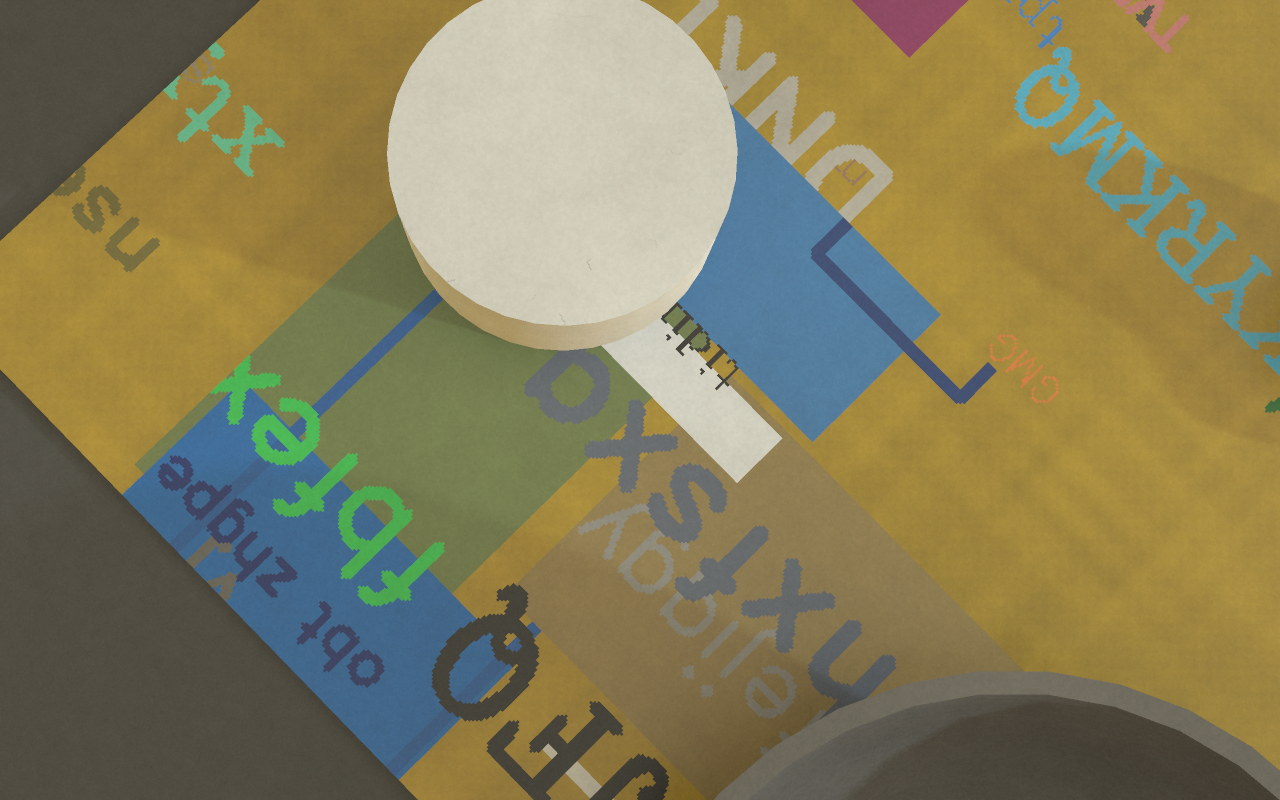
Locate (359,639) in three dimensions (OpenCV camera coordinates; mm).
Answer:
(-41, 35, 304)

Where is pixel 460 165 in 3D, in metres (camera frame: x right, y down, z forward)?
(-0.025, -0.032, 0.284)

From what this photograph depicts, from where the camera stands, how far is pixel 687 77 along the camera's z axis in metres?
0.29

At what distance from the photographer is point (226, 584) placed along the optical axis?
0.997 feet

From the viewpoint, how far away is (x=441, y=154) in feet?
0.93

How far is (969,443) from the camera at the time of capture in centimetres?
31.1

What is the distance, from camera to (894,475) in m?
0.31

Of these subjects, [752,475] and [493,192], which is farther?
[752,475]

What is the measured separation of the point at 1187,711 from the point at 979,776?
37 millimetres

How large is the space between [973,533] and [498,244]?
8.5 centimetres

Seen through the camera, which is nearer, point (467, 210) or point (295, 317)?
point (467, 210)

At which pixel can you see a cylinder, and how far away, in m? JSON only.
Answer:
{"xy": [562, 167], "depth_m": 0.285}

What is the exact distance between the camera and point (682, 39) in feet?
0.94

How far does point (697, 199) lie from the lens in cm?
28.5

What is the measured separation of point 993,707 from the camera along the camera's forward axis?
0.915ft

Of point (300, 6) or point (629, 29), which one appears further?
point (300, 6)

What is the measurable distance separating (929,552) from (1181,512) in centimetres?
3.9

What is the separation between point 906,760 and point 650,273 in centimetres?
7.8
